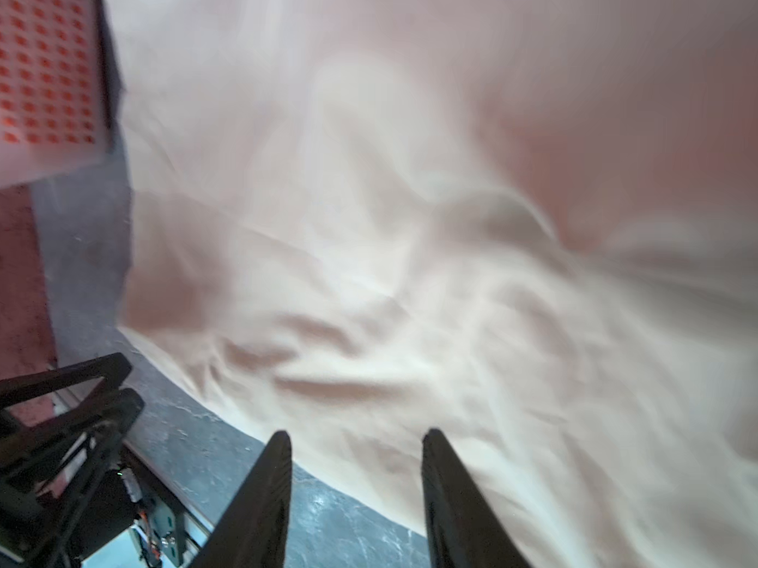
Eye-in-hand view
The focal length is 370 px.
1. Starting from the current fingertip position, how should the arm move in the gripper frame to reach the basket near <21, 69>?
23.5 cm to the left, 7.4 cm up, 23.0 cm forward
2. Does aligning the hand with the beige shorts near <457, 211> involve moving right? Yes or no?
yes
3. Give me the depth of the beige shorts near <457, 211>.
15.2 cm
